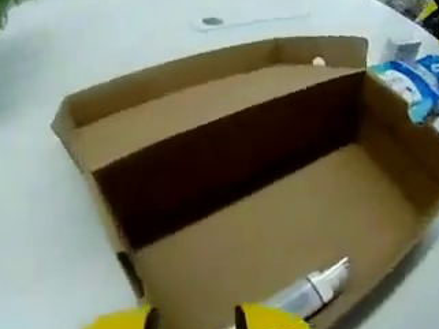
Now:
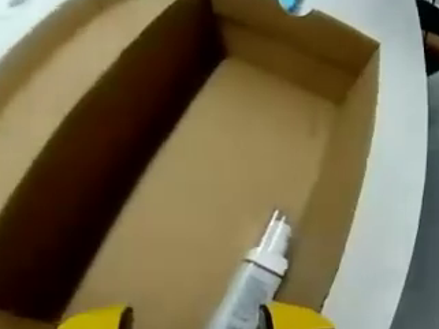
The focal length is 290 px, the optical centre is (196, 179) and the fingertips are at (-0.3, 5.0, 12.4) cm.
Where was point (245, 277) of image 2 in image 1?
[300, 291]
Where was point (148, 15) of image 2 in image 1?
[308, 80]
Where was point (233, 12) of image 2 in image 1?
[372, 106]
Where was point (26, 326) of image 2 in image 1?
[116, 233]
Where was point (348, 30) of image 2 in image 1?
out of view
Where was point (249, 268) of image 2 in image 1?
[307, 286]
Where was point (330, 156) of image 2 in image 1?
[397, 238]
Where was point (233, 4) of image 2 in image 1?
[374, 100]
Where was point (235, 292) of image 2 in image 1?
[286, 298]
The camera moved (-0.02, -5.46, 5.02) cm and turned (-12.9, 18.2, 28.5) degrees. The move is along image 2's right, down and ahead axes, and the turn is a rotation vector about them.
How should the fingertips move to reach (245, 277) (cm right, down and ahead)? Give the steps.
Same point in image 1: (300, 291)
Lens distortion: significant, but it mostly cancels in the depth
With the camera's turn undone = (300, 291) rotated by (12.9, -18.2, -28.5) degrees = (225, 183)
Parallax in y = 183 - 277 = -94 px
Pixels from centre = 183 - 179 = 4 px
Depth = (focal length · move down - pixels from centre · move ahead) / parallax = (290 · (-5.46) - 4 · 5.02) / (-94) = (-1583.4 - 20.08) / (-94) = -1603.48 / (-94) = 17.1 cm
Right of the camera ≈ 3.0 cm
Down from the camera ≈ 6.1 cm
Offset = (right, down, depth) - fingertips = (3.0, 6.1, 17.1) - (-0.3, 5.0, 12.4) = (3.3, 1.1, 4.7) cm
Between the fingers? no
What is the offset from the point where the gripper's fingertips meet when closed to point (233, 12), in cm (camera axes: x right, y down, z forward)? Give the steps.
Same point in image 1: (372, 106)
Lens distortion: too large to triangulate
Estimated depth ≈ 22.1 cm
Right of the camera ≈ 3.2 cm
Down from the camera ≈ -14.5 cm
Offset = (right, down, depth) - fingertips = (3.2, -14.5, 22.1) - (-0.3, 5.0, 12.4) = (3.5, -19.5, 9.7) cm
Between the fingers? no
